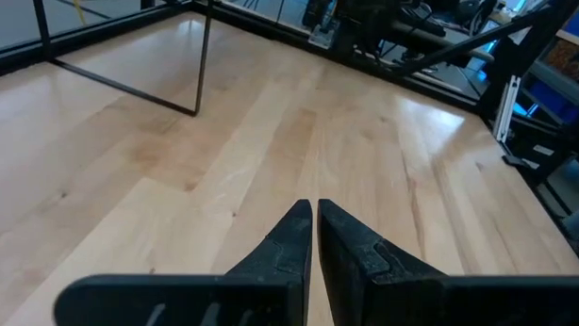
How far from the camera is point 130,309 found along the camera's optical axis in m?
0.04

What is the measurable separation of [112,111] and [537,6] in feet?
2.60

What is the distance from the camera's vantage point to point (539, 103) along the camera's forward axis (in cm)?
325.8

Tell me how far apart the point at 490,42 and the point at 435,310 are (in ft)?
2.68

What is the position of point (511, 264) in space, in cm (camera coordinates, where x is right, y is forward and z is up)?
(25.1, 34.3, -11.5)

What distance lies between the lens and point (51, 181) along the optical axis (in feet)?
0.81

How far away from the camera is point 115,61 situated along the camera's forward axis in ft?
1.41

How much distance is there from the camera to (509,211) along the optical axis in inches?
17.02

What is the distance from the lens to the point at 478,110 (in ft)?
2.40

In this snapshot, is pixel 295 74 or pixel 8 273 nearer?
pixel 8 273

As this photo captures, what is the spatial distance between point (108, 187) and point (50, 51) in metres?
0.25

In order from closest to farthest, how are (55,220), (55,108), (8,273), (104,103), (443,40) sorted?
(8,273), (55,220), (55,108), (104,103), (443,40)

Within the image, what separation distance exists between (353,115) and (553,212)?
34.0 cm

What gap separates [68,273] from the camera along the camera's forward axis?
198mm

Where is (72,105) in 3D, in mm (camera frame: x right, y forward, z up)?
(-238, 329, 64)

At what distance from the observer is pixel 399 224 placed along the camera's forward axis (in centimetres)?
33.8

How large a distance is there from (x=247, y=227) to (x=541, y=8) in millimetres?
735

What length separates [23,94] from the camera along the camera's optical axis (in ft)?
1.05

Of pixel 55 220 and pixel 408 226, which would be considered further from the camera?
pixel 408 226

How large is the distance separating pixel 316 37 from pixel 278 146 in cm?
46.7

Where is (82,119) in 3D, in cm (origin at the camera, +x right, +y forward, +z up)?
(-21.8, 31.7, 4.6)

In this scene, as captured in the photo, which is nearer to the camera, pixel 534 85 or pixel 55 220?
pixel 55 220

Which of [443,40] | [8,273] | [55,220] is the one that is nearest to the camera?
[8,273]
